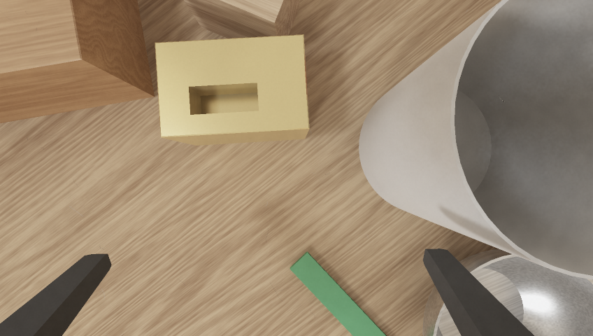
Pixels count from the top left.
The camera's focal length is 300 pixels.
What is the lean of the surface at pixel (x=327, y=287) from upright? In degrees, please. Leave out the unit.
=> 90
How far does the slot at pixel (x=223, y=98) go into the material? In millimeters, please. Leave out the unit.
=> 18
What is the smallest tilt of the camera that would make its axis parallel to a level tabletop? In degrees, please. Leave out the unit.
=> 89
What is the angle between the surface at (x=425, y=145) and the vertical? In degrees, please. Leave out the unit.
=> 0
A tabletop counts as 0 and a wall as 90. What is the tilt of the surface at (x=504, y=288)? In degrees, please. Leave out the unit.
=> 0
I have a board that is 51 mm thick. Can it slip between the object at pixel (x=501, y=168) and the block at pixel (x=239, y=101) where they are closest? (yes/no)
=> no
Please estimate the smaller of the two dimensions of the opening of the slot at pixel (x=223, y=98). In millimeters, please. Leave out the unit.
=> 13
